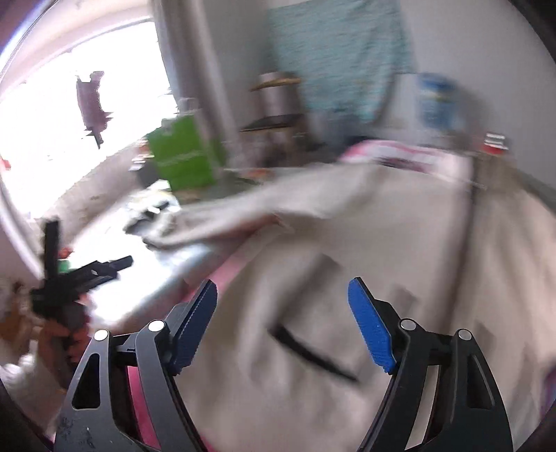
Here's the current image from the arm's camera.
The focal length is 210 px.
### Can you tell me whether the wooden shelf near (277, 122) or the green shopping bag near (181, 156) is closer to the camera? Answer in a sentence.
The green shopping bag is nearer.

### Pixel (446, 226) is how far from the camera? Tell me briefly.
Somewhere near 8.8 inches.

### Range to the cream zip jacket near (399, 250)? Answer in a sentence.
It's about 8.8 inches away.

### I need to know which of the floral cloth near (341, 59) and pixel (289, 94) is farther from the camera. Answer in a sentence.
It would be pixel (289, 94).

### Looking at this photo, what's the depth of pixel (273, 249)? Tell me briefly.
Around 10.3 inches.

### Work out how far pixel (203, 381) is from the floral cloth near (341, 59). Tell me briefly.
70.7 inches or so.

